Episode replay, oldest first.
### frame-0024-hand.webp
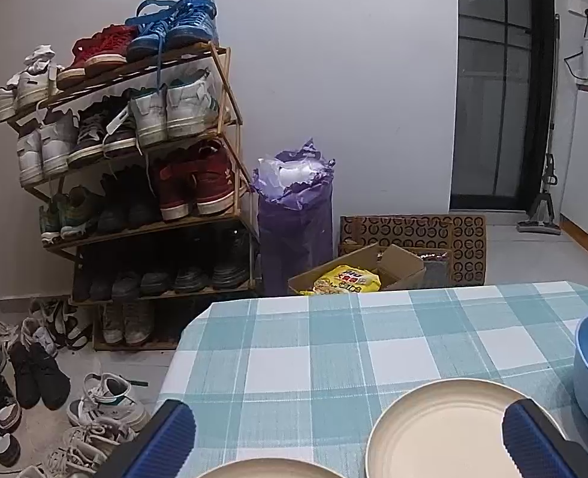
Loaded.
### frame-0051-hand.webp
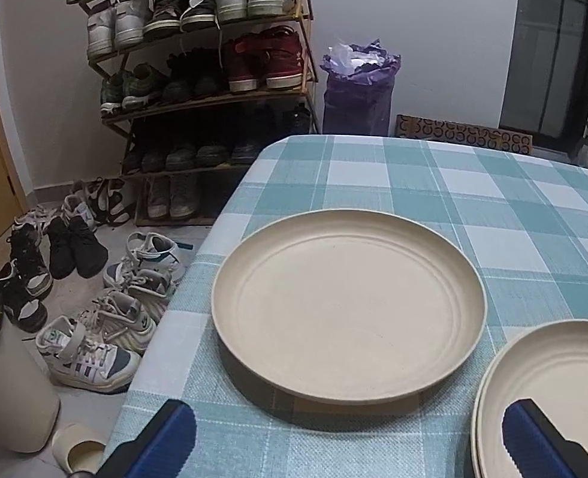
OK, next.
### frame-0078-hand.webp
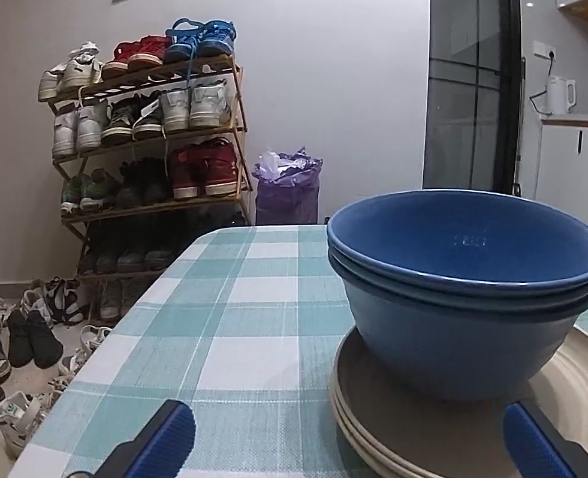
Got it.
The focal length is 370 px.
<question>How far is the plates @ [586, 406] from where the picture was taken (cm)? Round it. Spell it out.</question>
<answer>sixteen centimetres</answer>
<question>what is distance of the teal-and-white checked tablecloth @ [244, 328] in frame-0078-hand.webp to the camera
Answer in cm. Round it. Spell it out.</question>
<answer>thirty-three centimetres</answer>
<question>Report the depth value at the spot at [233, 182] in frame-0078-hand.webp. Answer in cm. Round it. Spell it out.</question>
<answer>one hundred ten centimetres</answer>
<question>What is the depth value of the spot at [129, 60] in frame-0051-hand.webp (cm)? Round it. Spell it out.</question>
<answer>one hundred eleven centimetres</answer>
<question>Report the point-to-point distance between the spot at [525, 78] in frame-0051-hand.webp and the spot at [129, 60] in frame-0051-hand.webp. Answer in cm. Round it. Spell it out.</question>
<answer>one hundred eighty-one centimetres</answer>
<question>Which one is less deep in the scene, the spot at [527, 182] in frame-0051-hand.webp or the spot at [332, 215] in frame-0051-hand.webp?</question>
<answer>the spot at [332, 215] in frame-0051-hand.webp</answer>
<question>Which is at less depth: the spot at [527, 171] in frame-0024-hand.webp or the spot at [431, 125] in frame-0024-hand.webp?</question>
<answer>the spot at [431, 125] in frame-0024-hand.webp</answer>
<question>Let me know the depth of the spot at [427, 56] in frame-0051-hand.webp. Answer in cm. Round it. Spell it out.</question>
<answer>one hundred two centimetres</answer>
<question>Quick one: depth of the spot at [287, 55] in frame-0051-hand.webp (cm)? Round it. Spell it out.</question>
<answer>eighty-nine centimetres</answer>
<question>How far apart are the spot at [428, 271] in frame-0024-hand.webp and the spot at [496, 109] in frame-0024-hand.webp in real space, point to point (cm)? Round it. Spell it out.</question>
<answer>one hundred eleven centimetres</answer>
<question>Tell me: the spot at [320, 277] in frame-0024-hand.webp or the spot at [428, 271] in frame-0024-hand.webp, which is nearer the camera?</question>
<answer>the spot at [320, 277] in frame-0024-hand.webp</answer>
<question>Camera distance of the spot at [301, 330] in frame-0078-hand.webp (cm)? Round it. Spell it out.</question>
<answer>thirty-three centimetres</answer>
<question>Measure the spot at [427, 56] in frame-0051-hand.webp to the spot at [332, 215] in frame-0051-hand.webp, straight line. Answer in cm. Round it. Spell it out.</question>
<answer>ninety-seven centimetres</answer>
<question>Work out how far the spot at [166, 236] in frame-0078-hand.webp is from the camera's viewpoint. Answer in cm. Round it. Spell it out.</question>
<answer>one hundred twenty-three centimetres</answer>
